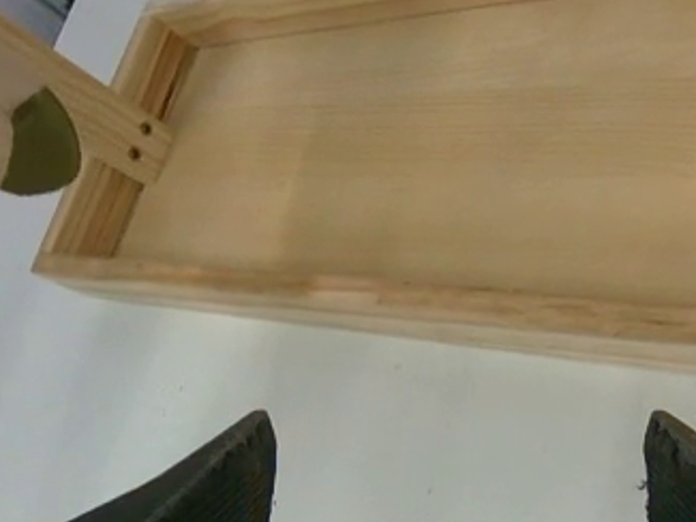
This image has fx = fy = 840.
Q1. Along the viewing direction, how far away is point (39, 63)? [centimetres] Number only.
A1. 61.4

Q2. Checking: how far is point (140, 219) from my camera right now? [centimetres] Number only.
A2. 67.4

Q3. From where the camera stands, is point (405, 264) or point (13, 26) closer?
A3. point (405, 264)

